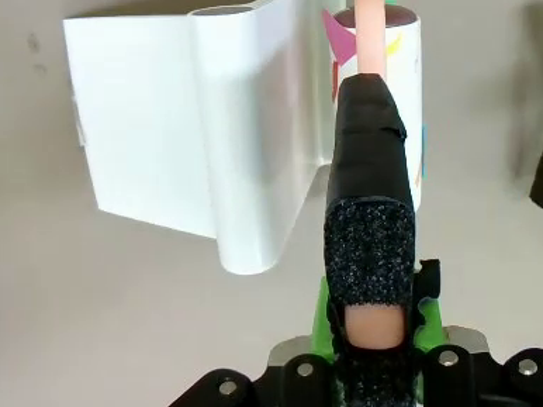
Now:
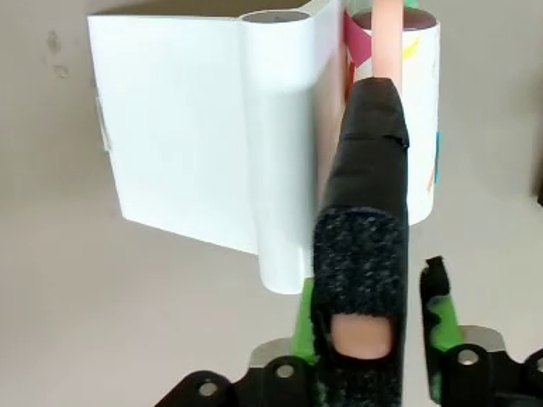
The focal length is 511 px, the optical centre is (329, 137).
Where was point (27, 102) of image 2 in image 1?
[9, 100]
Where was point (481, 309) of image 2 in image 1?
[461, 305]
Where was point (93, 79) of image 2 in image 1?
[69, 78]
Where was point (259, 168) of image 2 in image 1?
[212, 152]
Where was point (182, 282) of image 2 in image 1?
[158, 273]
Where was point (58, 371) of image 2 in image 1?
[42, 361]
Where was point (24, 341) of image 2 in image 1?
[9, 331]
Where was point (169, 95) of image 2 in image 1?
[135, 89]
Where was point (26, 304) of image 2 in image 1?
[10, 294]
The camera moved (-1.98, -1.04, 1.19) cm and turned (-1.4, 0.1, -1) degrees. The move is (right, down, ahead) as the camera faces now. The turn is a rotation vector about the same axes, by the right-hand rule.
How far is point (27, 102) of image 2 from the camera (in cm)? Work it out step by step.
Same point in image 1: (9, 100)
Lens distortion: too large to triangulate
Depth by eye ~ 20.4 cm
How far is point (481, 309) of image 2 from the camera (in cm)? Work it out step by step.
Same point in image 1: (461, 305)
Lens distortion: too large to triangulate
Depth by eye ~ 41.6 cm
